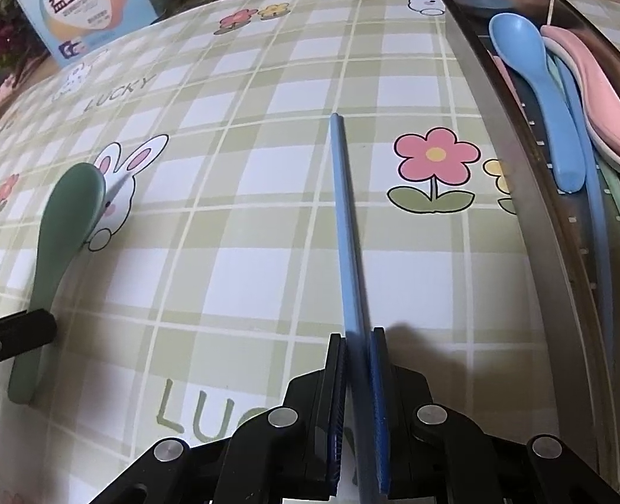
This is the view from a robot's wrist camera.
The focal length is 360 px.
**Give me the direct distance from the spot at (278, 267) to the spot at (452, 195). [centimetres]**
Around 8.1 cm

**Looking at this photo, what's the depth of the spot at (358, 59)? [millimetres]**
Around 219 mm

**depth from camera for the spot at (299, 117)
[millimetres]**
Around 199 mm

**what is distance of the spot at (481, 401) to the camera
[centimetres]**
Around 10.7 cm

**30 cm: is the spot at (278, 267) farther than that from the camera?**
No

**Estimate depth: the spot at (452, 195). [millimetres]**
Around 150 mm

